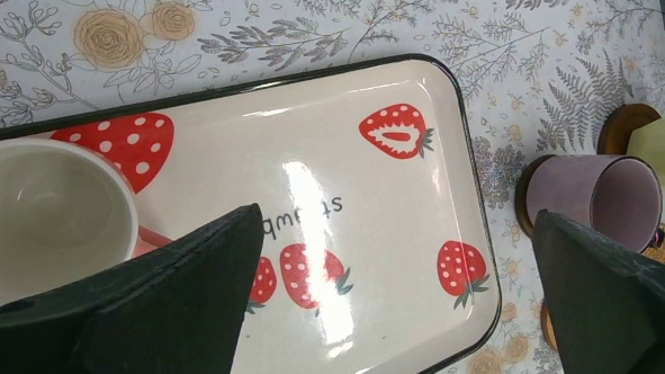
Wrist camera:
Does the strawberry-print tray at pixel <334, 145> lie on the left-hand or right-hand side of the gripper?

Left

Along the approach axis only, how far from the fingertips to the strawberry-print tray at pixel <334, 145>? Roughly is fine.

About 17cm

